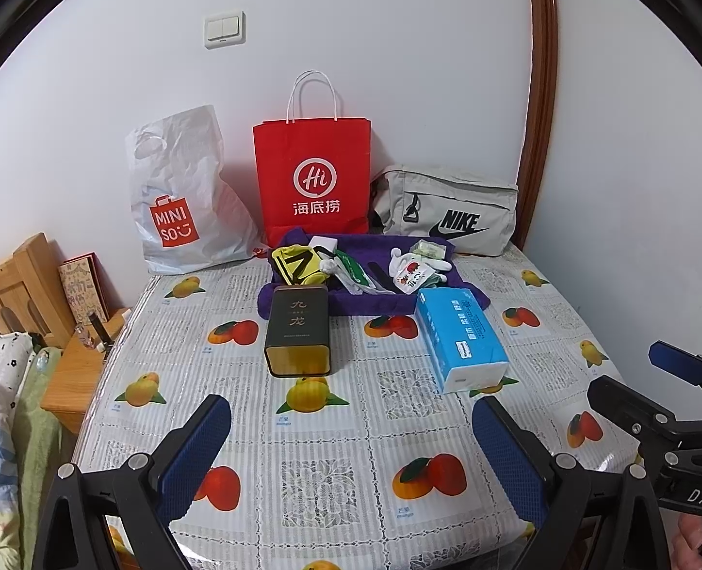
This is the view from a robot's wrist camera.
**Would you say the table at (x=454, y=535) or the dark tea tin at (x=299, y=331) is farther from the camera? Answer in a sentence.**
Between the table at (x=454, y=535) and the dark tea tin at (x=299, y=331), the greater distance from the camera belongs to the dark tea tin.

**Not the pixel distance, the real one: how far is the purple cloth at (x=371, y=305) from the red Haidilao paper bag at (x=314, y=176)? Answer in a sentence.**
The straight-line distance between the purple cloth at (x=371, y=305) and the red Haidilao paper bag at (x=314, y=176) is 11.4 inches.

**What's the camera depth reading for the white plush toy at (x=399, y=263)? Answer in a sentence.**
From the lens, the white plush toy at (x=399, y=263) is about 22.1 inches away.

